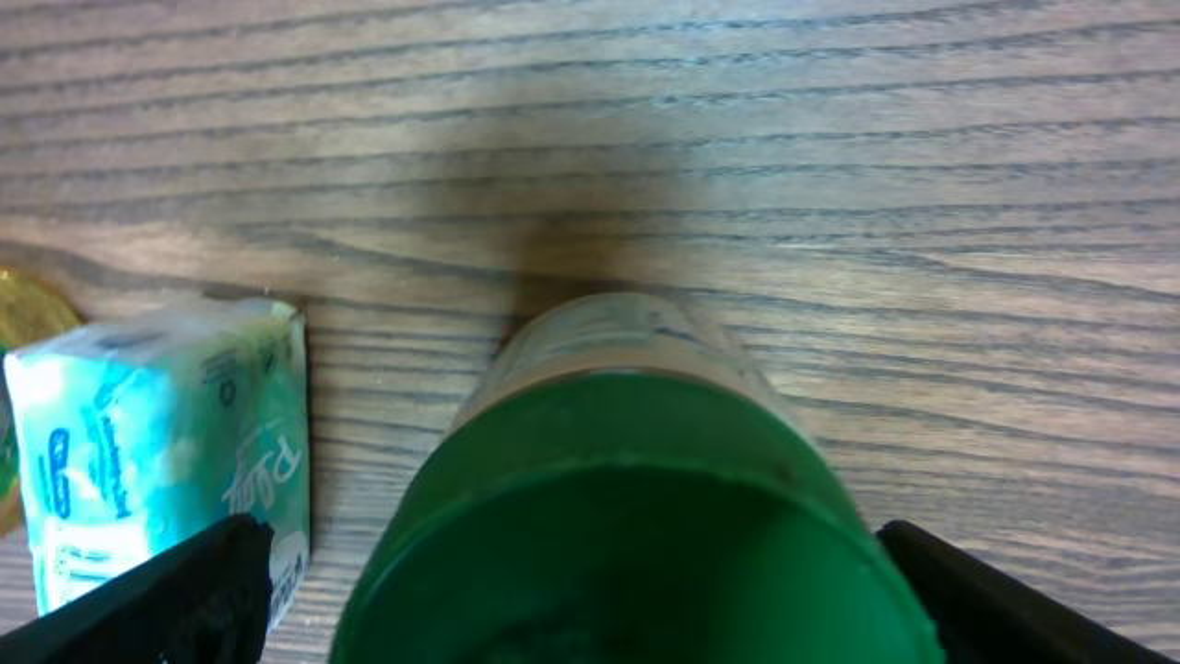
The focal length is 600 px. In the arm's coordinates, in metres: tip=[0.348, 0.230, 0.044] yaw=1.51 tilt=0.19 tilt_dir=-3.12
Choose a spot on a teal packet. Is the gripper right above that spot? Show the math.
Teal packet: at (161, 395)
Spot straight below the gripper: (588, 425)
Error right in the image ≈ -0.067 m
Error up in the image ≈ 0.023 m
Image right, in the arm's axes = (cos(yaw), sin(yaw)) = (cos(1.51), sin(1.51)) = (0.061, 0.998)
Image up, in the arm's axes = (-sin(yaw), cos(yaw)) = (-0.998, 0.061)
Move = error right · image right + error up · image up = -0.067 · (0.061, 0.998) + 0.023 · (-0.998, 0.061) = (-0.027, -0.065) m
New position = tip + move = (0.348, 0.230) + (-0.027, -0.065) = (0.321, 0.165) m
Length of the move = √((-0.027)² + (-0.065)²) = 0.070 m
Lined up (within 0.02 m)? 0.070 ≥ 0.02, so no
